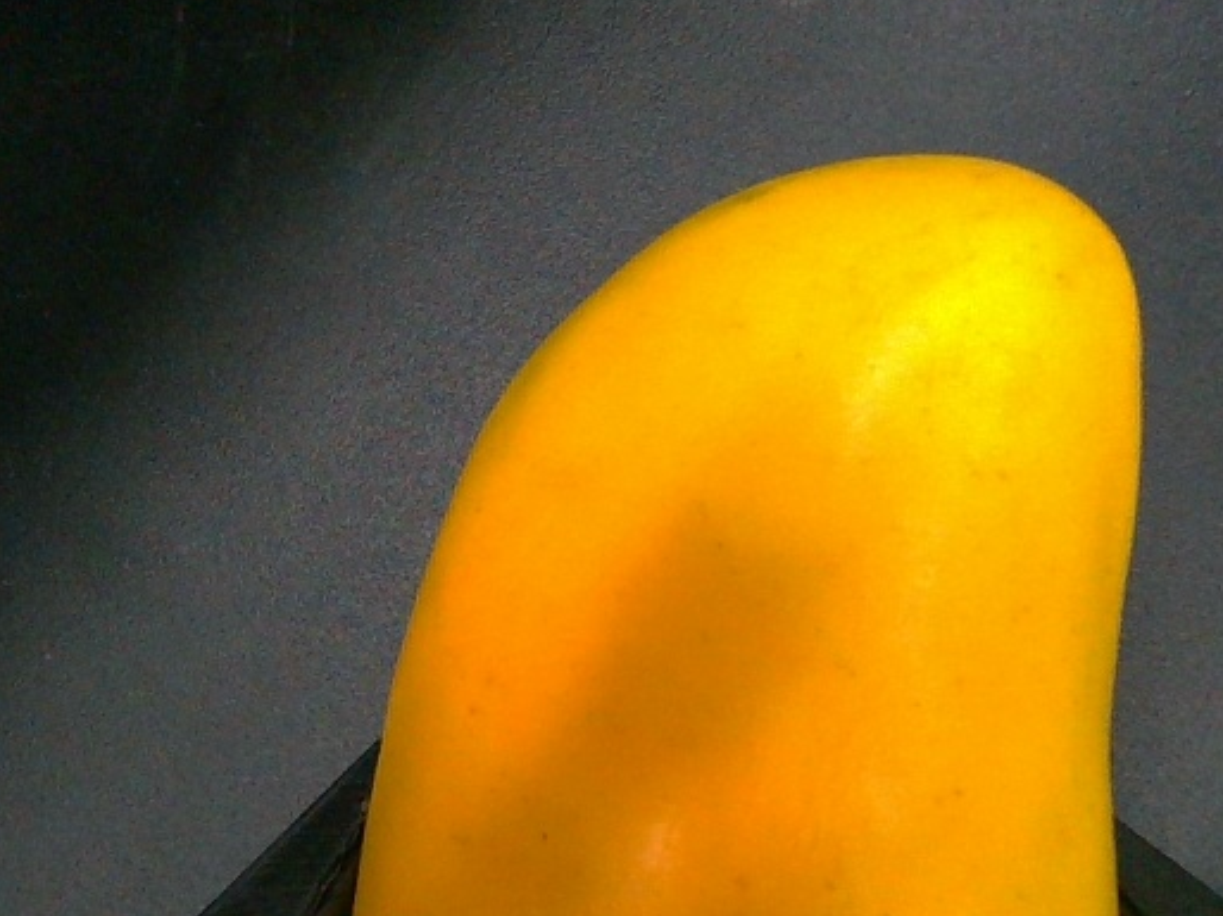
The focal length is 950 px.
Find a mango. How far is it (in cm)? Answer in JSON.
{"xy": [776, 636], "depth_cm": 6.1}
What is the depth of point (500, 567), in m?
0.068
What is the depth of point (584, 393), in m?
0.069
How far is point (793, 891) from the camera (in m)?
0.059
